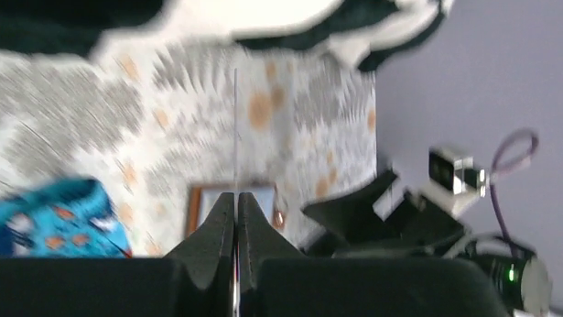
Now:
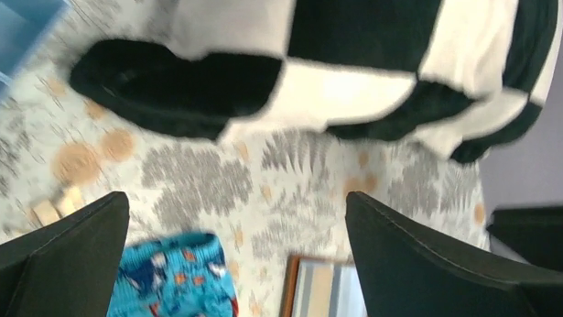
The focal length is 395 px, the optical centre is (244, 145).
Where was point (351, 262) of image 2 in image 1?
[255, 184]
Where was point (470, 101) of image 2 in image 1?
[396, 10]
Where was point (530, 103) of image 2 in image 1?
[440, 11]
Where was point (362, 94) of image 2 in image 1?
[288, 0]
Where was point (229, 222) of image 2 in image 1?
[115, 159]
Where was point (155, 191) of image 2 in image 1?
[4, 131]
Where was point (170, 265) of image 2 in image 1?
[38, 228]
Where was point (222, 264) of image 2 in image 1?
[110, 215]
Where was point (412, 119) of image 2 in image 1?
[333, 29]
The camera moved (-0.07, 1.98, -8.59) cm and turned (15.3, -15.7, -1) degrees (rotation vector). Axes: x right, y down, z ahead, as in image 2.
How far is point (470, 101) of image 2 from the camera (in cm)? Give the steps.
Match in image 1: (396, 10)
Lens distortion: small
Without the rotation = (396, 10) rotated by (-15.3, 15.7, 1) degrees = (527, 113)
Disparity in x = 527 − 470 = 57 px
Pixels from centre = 527 − 244 = 283 px
Depth = (focal length × move right − pixels from centre × move ahead) ÷ disparity = (395 × (-0.07) − 283 × (-8.59)) ÷ 57 = (-27.65 − (-2430.97)) ÷ 57 = 2403.32 ÷ 57 = 42.2 cm
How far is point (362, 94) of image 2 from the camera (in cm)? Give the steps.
Match in image 1: (288, 0)
Lens distortion: small
Without the rotation = (288, 0) rotated by (-15.3, 15.7, 1) degrees = (400, 108)
Disparity in x = 400 − 362 = 38 px
Pixels from centre = 400 − 244 = 156 px
Depth = (focal length × move right − pixels from centre × move ahead) ÷ disparity = (395 × (-0.07) − 156 × (-8.59)) ÷ 38 = (-27.65 − (-1340.04)) ÷ 38 = 1312.39 ÷ 38 = 34.5 cm
